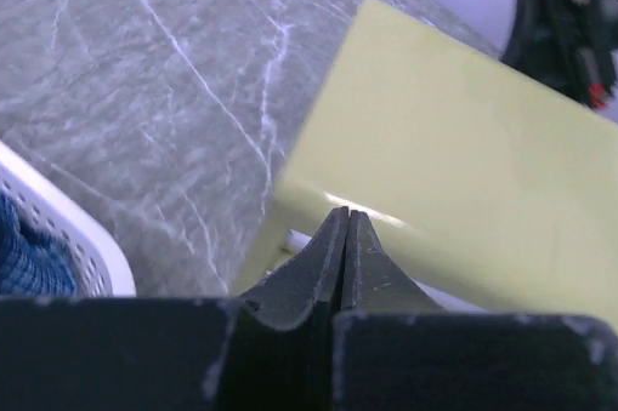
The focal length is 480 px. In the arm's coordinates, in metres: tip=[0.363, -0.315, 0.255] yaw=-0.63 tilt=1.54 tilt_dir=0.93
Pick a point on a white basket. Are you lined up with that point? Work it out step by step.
White basket: pixel (100, 261)
Where the gripper would land, going straight down: (236, 385)
Offset right in the picture ≈ -0.094 m
Offset up in the picture ≈ 0.038 m
Picture right, in the arm's axes = (cos(yaw), sin(yaw)) = (cos(-0.63), sin(-0.63)) = (0.808, -0.589)
Picture up, in the arm's axes = (-sin(yaw), cos(yaw)) = (0.589, 0.808)
Move = offset right × picture right + offset up × picture up = -0.094 × (0.808, -0.589) + 0.038 × (0.589, 0.808) = (-0.054, 0.086) m
New position = tip + move = (0.363, -0.315) + (-0.054, 0.086) = (0.309, -0.229) m
Distance to move = √((-0.054)² + 0.086²) = 0.102 m
Lined up (within 0.02 m)? 0.102 ≥ 0.02, so no
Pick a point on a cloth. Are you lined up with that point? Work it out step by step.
Cloth: pixel (27, 261)
Where the gripper would land, going straight down: (236, 385)
Offset right in the picture ≈ -0.138 m
Offset up in the picture ≈ 0.044 m
Picture right, in the arm's axes = (cos(yaw), sin(yaw)) = (cos(-0.63), sin(-0.63)) = (0.808, -0.589)
Picture up, in the arm's axes = (-sin(yaw), cos(yaw)) = (0.589, 0.808)
Move = offset right × picture right + offset up × picture up = -0.138 × (0.808, -0.589) + 0.044 × (0.589, 0.808) = (-0.086, 0.117) m
New position = tip + move = (0.363, -0.315) + (-0.086, 0.117) = (0.277, -0.198) m
Distance to move = √((-0.086)² + 0.117²) = 0.145 m
Lined up (within 0.02 m)? 0.145 ≥ 0.02, so no
